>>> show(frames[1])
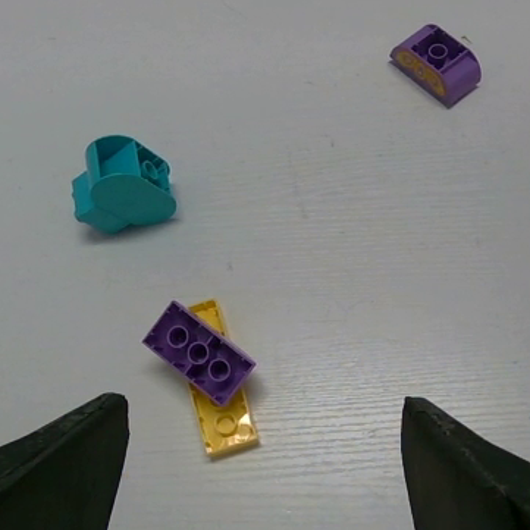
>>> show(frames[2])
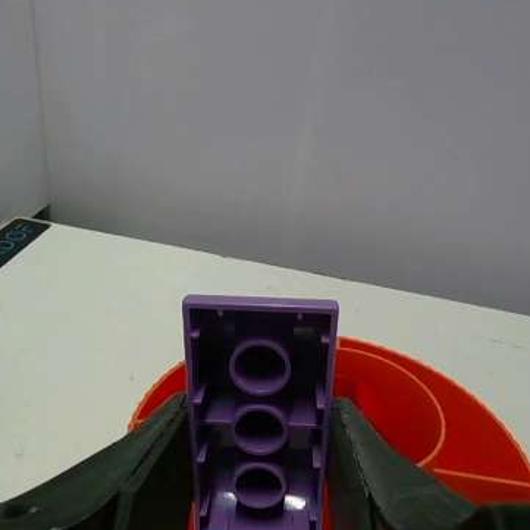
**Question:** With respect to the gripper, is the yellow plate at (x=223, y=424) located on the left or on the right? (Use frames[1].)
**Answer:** left

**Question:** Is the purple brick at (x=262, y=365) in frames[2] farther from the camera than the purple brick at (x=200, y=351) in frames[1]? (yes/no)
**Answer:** no

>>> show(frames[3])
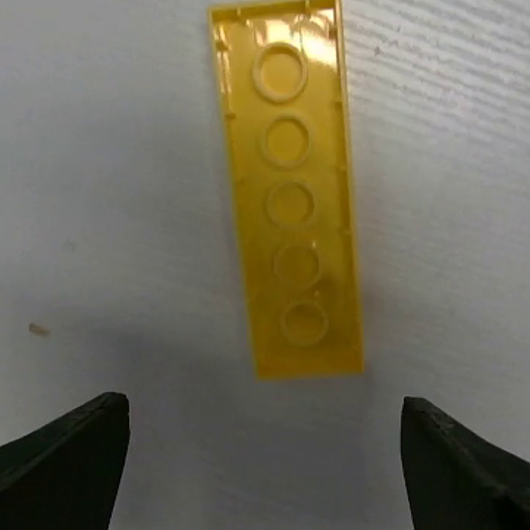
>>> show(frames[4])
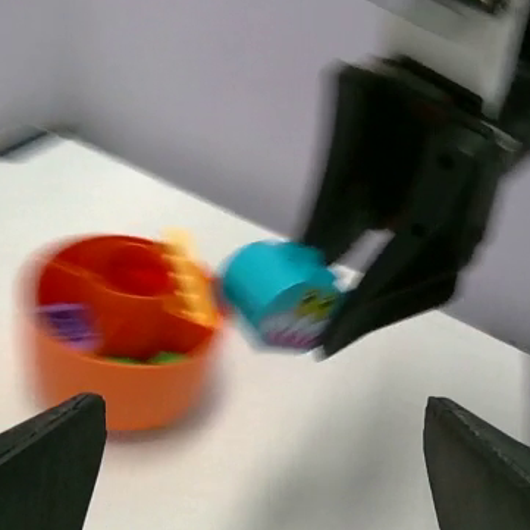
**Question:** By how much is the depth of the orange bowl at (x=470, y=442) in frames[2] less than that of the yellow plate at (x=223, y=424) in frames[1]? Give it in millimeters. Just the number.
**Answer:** 101

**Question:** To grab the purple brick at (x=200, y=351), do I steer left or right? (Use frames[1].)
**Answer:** left

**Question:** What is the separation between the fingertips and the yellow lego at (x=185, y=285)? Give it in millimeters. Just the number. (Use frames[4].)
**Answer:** 306

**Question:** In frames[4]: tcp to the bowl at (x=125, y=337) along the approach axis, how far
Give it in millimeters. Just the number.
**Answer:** 198

